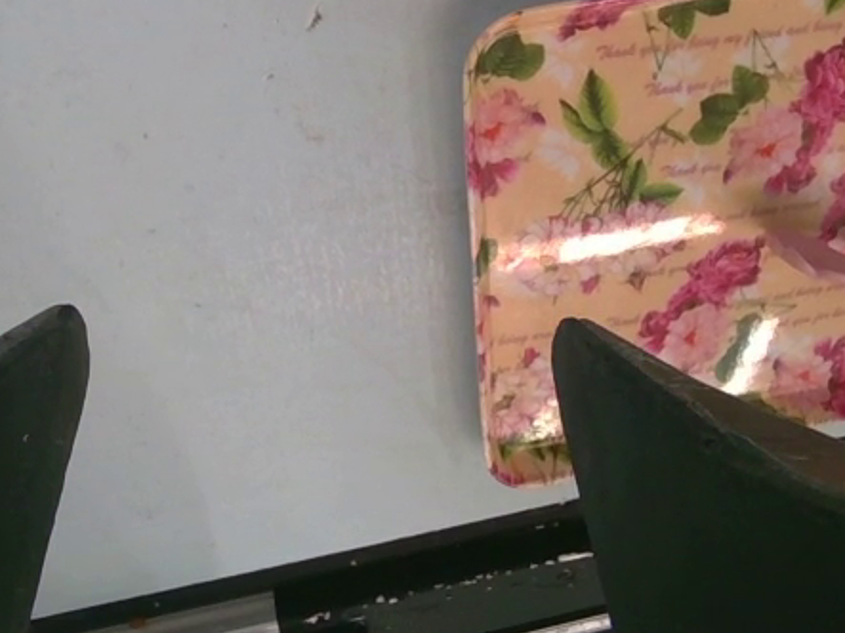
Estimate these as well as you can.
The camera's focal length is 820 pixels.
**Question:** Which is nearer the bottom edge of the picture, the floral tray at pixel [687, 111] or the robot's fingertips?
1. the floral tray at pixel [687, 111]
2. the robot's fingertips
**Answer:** 2.

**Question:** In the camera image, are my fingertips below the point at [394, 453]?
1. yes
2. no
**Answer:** 2.

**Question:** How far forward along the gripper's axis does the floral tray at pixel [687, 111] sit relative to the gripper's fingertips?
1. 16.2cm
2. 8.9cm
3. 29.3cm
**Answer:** 1.

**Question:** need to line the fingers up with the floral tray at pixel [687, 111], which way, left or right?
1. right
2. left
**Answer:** 1.

